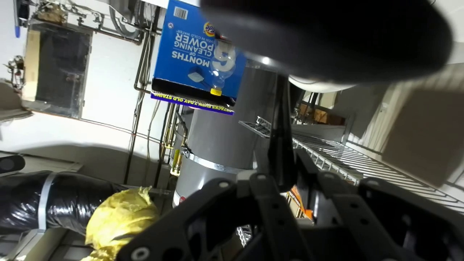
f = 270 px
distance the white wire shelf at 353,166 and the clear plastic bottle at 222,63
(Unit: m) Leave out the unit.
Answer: 0.522
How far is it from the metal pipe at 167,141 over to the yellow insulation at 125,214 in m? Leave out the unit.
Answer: 0.787
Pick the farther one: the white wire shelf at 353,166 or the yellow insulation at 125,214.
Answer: yellow insulation
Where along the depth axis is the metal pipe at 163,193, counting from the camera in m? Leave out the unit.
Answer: 2.365
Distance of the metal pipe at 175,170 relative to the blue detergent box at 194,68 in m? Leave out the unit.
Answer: 0.969
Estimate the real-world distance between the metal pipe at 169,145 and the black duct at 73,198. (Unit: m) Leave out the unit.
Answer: 0.833
